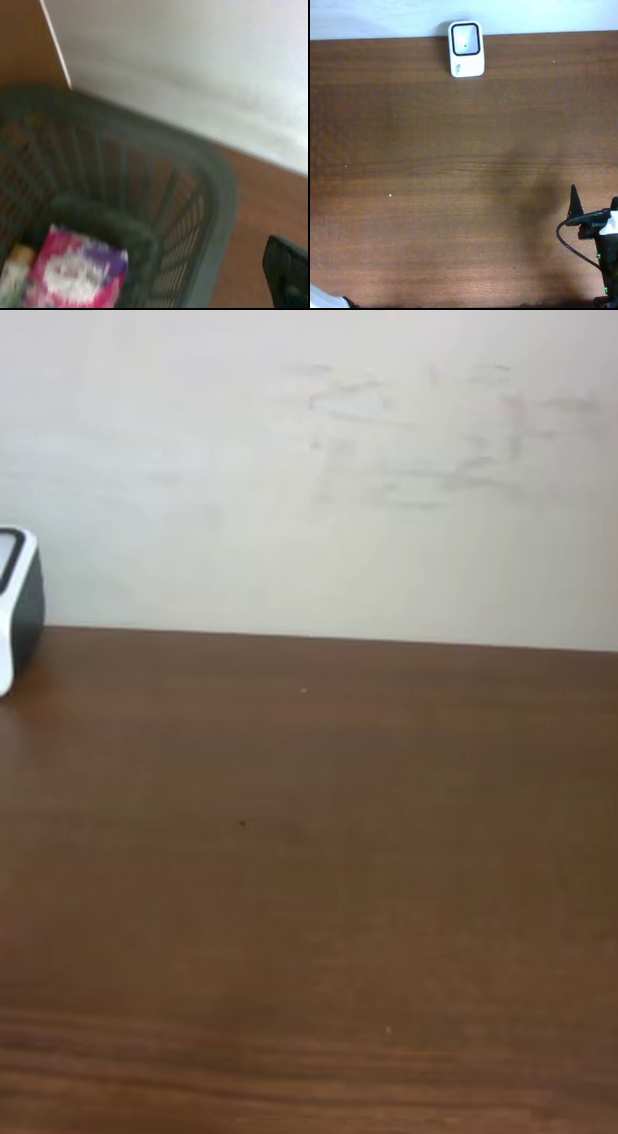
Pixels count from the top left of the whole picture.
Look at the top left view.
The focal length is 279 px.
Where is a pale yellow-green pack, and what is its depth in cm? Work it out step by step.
Pixel: (13, 273)
Edge pixels: (1, 274), (24, 283)
Size in pixels = √((24 − 1)² + (283 − 274)²) = 25 px
Actual size ≈ 3.9 cm
Distance = focal length × actual size ÷ size in pixels = 279 × 3.9 ÷ 25 = 43.5 cm
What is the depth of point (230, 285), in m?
0.475
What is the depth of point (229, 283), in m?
0.477
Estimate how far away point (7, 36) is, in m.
0.482
